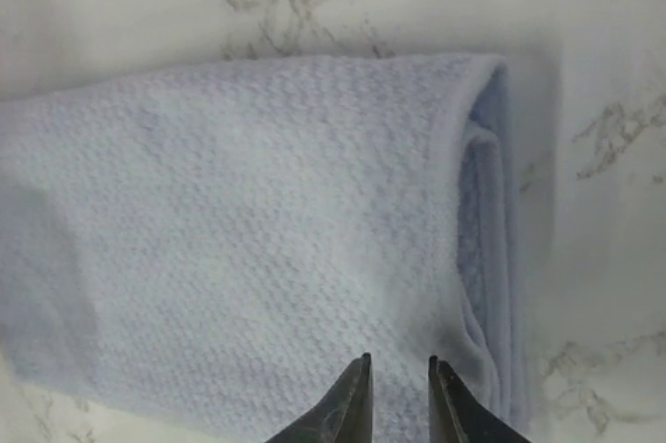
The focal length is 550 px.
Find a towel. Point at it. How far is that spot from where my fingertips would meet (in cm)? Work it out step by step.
Where the fingertips would meet: at (398, 372), depth ≈ 14.9 cm
Towel: at (192, 239), depth ≈ 18.1 cm
Forward = object depth − fingertip depth = 18.1 − 14.9 = 3.2 cm
Right of the fingertips ≈ -6.9 cm
Down from the fingertips ≈ -4.0 cm
Distance = √(forward² + right² + down²) = √(3.2² + (-6.9)² + (-4.0)²) = 8.6 cm
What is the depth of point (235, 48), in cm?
16.7
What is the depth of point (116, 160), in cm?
18.2
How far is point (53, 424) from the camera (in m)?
0.324
